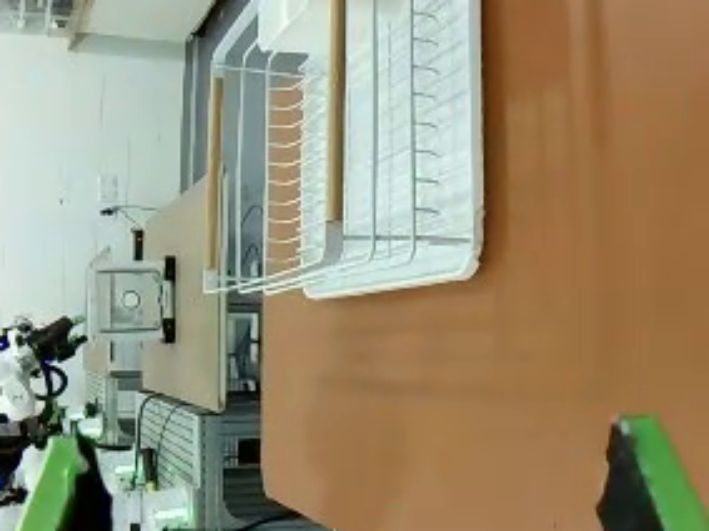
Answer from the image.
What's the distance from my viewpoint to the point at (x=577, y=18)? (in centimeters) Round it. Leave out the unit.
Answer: 64
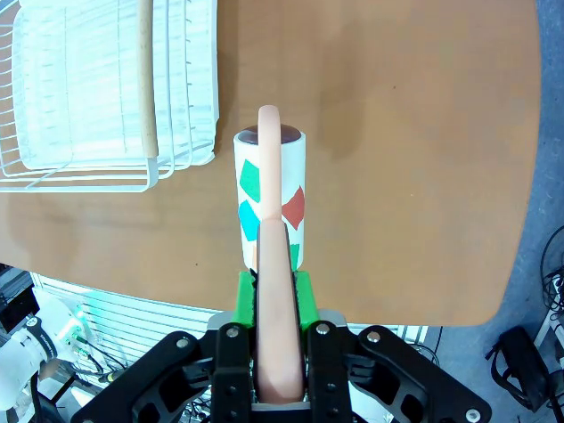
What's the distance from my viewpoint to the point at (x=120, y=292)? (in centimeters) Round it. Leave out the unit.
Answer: 54
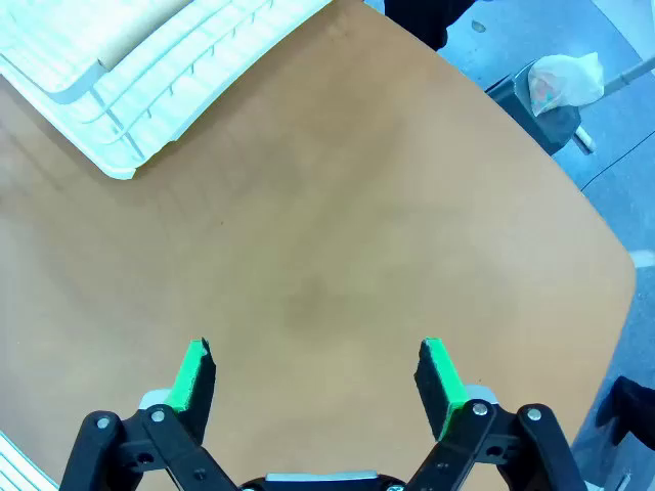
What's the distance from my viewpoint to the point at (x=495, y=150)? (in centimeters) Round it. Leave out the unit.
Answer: 36
